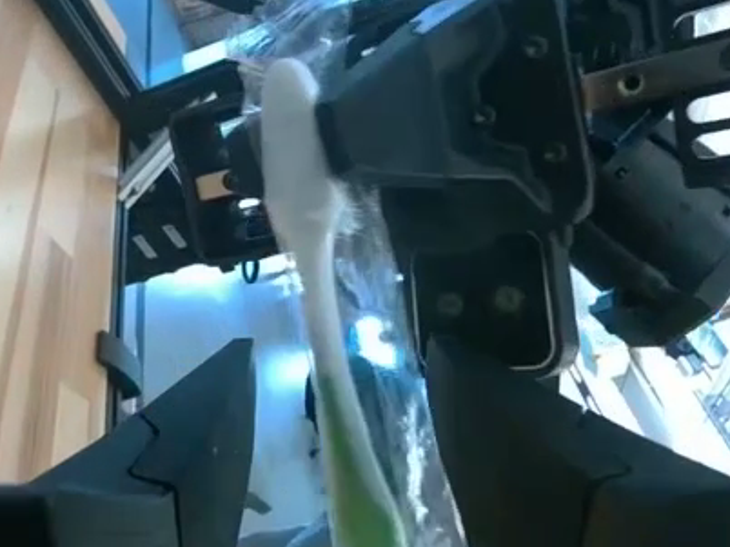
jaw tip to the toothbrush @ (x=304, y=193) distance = 31 mm.
